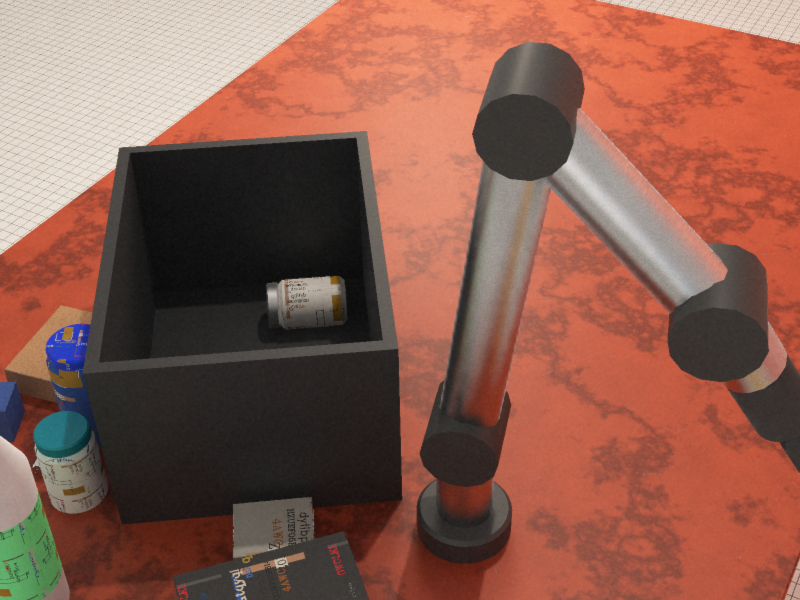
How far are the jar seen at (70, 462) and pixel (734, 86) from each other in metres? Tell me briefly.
It comes to 1.26 meters.
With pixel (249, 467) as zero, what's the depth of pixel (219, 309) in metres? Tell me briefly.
0.30 meters more distance.
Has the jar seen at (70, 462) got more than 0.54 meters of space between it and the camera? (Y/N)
Y
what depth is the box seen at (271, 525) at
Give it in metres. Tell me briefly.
It's about 1.21 meters away.
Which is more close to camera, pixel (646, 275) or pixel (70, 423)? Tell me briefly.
Pixel (646, 275) is closer to the camera.
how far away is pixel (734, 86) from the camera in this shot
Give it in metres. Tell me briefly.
The depth is 1.94 meters.
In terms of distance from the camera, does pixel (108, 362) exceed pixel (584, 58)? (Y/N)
N
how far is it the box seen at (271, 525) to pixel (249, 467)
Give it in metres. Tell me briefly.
Estimated: 0.06 meters.
